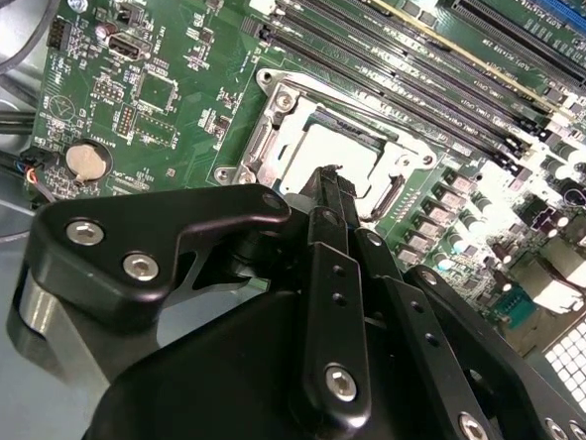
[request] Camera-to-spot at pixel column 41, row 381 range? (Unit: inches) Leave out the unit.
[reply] 5.8
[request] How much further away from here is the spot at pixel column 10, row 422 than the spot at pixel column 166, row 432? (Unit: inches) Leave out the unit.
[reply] 3.1
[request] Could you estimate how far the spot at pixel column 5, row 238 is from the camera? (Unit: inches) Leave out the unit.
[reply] 7.4
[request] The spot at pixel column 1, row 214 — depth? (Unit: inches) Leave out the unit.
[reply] 8.0
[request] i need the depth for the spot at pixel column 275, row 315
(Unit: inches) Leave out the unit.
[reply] 3.3
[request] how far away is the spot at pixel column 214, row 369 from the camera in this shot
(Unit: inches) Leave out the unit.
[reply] 2.6
